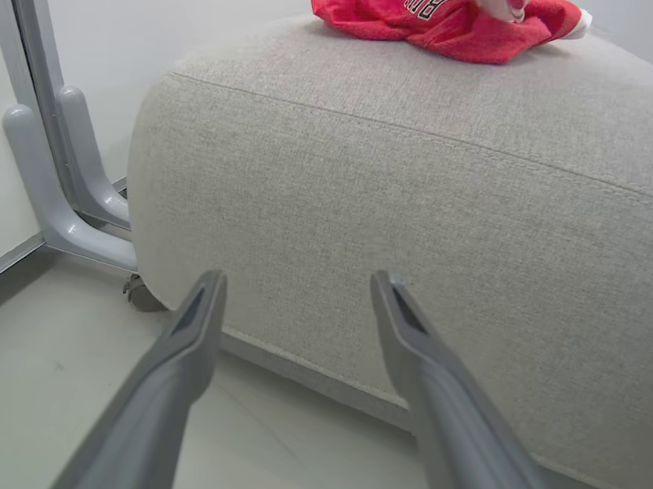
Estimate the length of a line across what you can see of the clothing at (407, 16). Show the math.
Physical size ≈ 23.4 cm
Opposite edges: (312, 6), (581, 36)
Apparent size = √((581 - 312)² + (36 - 6)²) = 271 px
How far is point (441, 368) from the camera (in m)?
0.070
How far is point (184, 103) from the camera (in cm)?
28.5
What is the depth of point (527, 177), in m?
0.216
